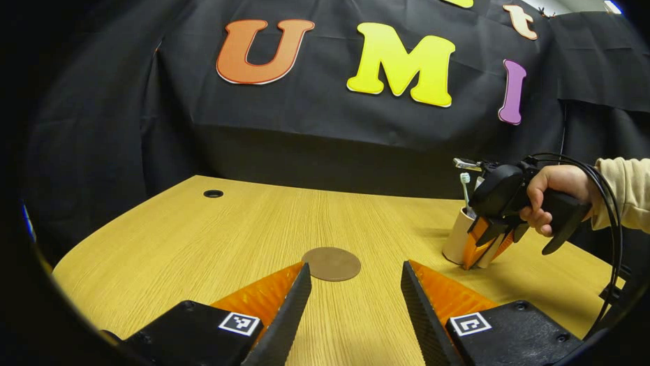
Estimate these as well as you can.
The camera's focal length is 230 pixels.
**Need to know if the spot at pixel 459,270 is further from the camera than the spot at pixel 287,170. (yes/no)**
no

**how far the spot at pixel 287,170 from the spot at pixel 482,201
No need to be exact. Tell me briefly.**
Looks like 0.50 m.

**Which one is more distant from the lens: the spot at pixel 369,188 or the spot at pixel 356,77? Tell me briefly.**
Farther: the spot at pixel 369,188

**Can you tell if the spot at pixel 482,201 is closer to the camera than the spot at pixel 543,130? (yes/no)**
yes

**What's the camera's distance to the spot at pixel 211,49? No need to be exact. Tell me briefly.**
0.50 m or so.

